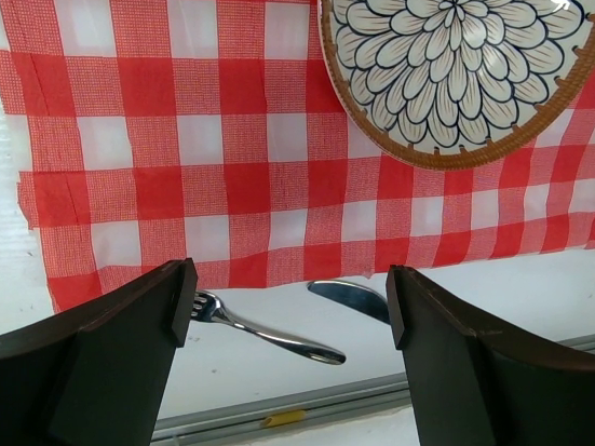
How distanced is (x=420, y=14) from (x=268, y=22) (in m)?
0.097

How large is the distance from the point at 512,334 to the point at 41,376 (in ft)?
0.286

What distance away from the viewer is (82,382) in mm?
83

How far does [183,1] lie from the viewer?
23.2 cm

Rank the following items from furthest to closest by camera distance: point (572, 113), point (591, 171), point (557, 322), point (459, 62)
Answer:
point (557, 322) > point (591, 171) > point (572, 113) > point (459, 62)

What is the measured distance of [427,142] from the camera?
28.8 centimetres

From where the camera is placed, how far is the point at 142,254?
27.3cm

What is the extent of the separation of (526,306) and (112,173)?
1.348 feet

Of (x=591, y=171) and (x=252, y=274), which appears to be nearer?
(x=252, y=274)

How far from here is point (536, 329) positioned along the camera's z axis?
0.458 meters

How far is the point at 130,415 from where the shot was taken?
0.344 feet

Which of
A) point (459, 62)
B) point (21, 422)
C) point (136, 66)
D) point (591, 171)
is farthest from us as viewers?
point (591, 171)

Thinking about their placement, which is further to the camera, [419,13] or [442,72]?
[442,72]

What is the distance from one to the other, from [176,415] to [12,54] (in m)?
0.298

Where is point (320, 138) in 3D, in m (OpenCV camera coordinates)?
(0.015, -0.057, 0.285)

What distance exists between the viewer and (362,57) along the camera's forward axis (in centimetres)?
26.2

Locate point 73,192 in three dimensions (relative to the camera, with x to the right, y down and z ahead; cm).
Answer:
(-13.3, -1.8, 25.4)

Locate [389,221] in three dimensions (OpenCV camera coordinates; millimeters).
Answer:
(70, -1, 323)

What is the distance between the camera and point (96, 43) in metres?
0.231

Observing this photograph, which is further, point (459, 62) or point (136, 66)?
point (459, 62)

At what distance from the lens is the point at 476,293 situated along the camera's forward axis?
0.406 metres

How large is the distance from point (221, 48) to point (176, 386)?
0.879 feet

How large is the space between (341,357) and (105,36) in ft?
1.028
